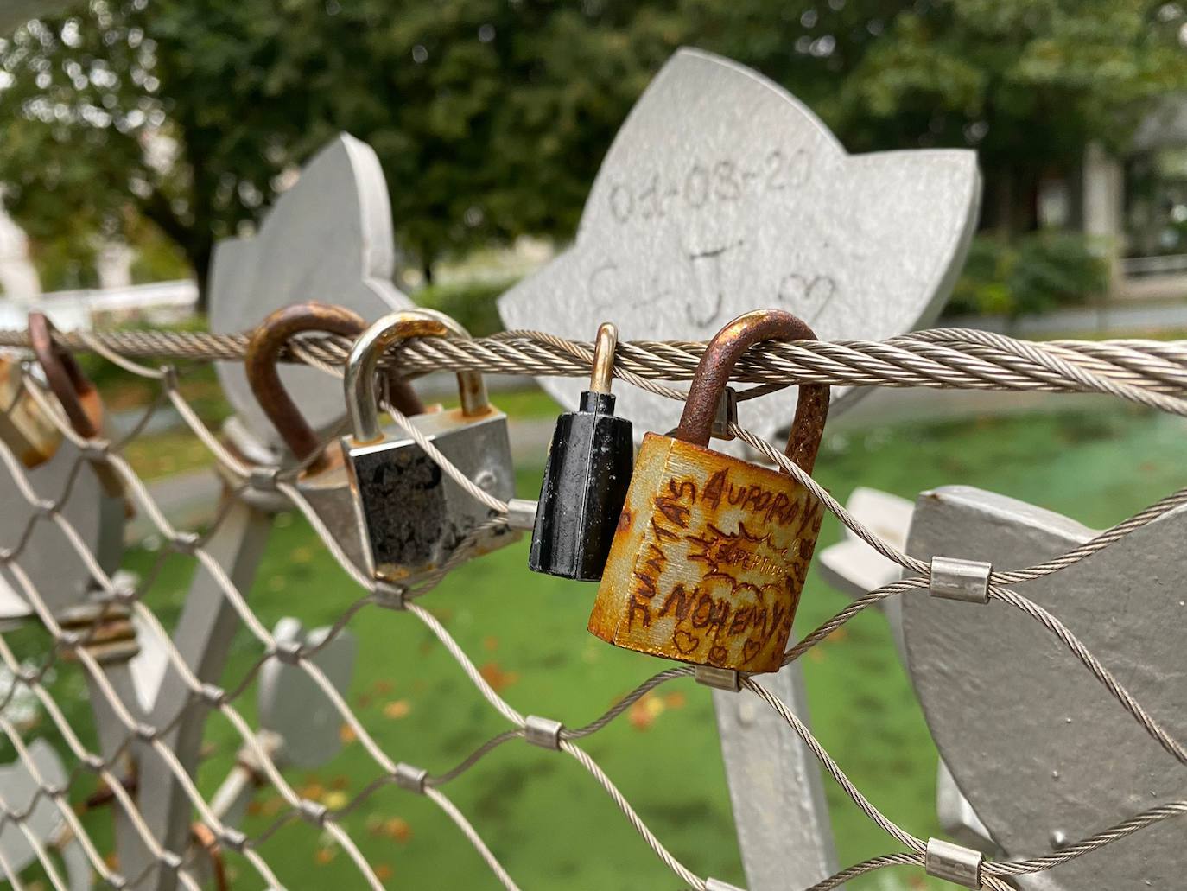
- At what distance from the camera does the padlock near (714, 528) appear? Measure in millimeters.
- About 240 mm
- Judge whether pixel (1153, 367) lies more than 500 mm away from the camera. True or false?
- False
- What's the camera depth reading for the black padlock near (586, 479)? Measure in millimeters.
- About 248 mm
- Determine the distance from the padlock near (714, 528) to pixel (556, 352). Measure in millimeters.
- About 60 mm
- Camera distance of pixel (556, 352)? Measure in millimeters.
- About 275 mm
